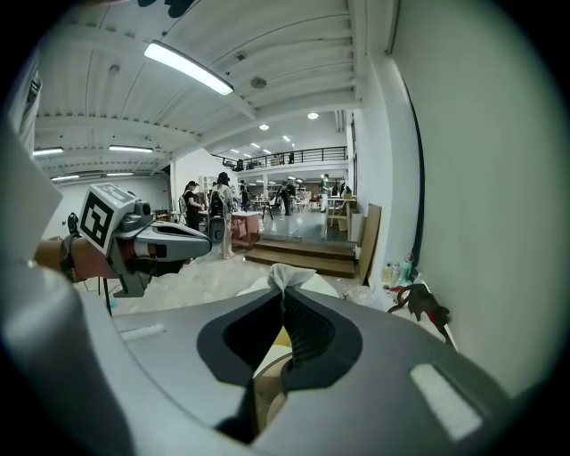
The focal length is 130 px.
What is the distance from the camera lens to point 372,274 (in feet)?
4.129

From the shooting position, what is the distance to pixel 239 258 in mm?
2344

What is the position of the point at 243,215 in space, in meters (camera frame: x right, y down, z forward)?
(-0.811, -0.156, 2.540)

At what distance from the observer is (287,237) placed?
2.655 metres

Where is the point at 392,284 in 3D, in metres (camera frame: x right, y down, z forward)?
(0.855, 0.493, 0.861)

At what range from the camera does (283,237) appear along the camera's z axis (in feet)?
8.806

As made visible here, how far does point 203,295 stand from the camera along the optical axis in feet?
4.503

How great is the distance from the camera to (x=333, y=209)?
114.21 inches

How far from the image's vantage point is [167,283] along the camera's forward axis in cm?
146.1

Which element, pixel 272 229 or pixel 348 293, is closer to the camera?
pixel 348 293

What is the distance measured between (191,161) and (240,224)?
3838 millimetres

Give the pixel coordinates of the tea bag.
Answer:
(286, 274)

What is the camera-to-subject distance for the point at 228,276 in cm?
180.0

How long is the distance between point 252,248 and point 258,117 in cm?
259.9

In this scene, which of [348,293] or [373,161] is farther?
[373,161]

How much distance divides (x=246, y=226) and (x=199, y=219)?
1619 millimetres

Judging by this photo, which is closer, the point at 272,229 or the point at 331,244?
the point at 331,244

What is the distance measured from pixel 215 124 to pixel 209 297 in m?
3.457
